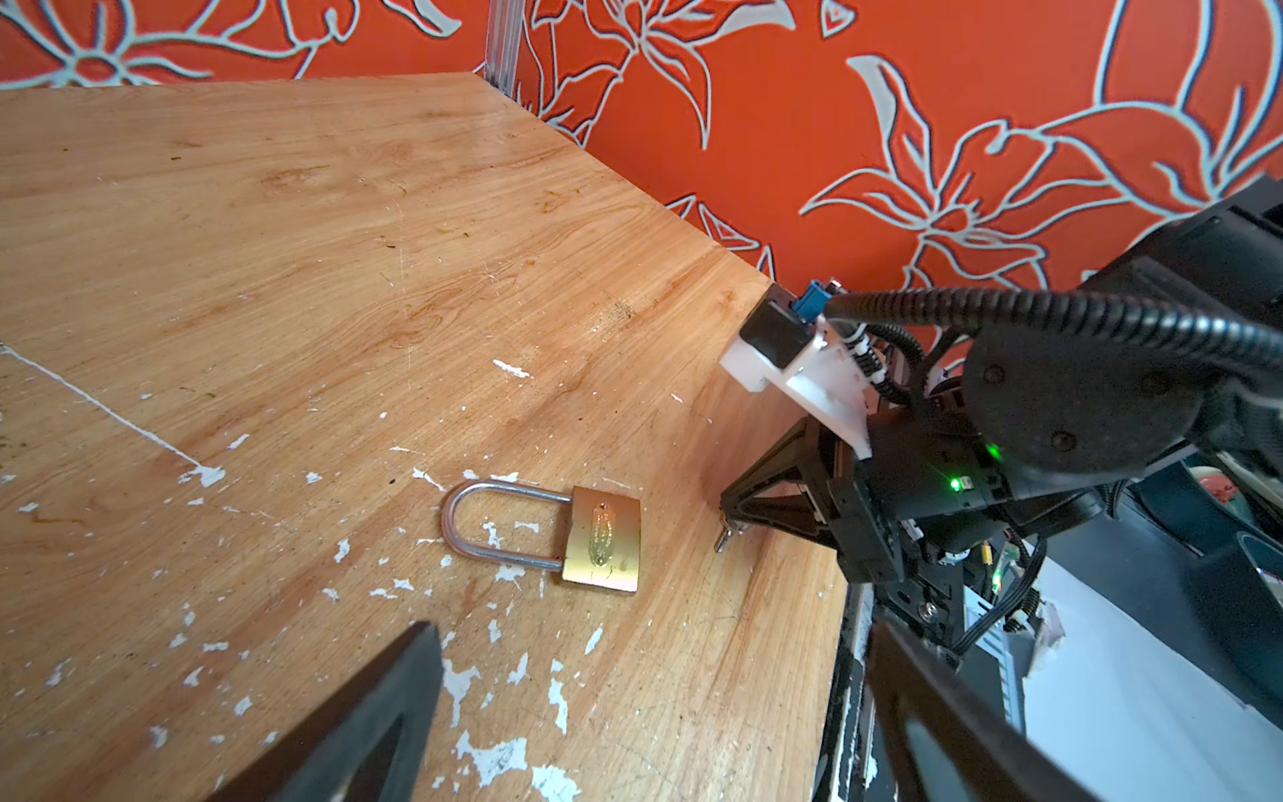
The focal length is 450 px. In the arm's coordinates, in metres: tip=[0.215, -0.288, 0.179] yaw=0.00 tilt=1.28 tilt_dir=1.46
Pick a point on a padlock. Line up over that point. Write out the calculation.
Padlock: pixel (603, 544)
Going straight down, the gripper lands at: (522, 773)
Offset right in the picture ≈ 0.026 m
Offset up in the picture ≈ 0.099 m
Picture right, in the arm's axes = (cos(yaw), sin(yaw)) = (cos(0.00), sin(0.00)) = (1.000, 0.000)
Picture up, in the arm's axes = (-sin(yaw), cos(yaw)) = (0.000, 1.000)
Move = offset right × picture right + offset up × picture up = 0.026 × (1.000, 0.000) + 0.099 × (0.000, 1.000) = (0.026, 0.099) m
New position = tip + move = (0.215, -0.288) + (0.026, 0.099) = (0.241, -0.189) m
Length of the move = √(0.026² + 0.099²) = 0.102 m
Lined up to begin with (within 0.02 m)? 0.102 ≥ 0.02, so no
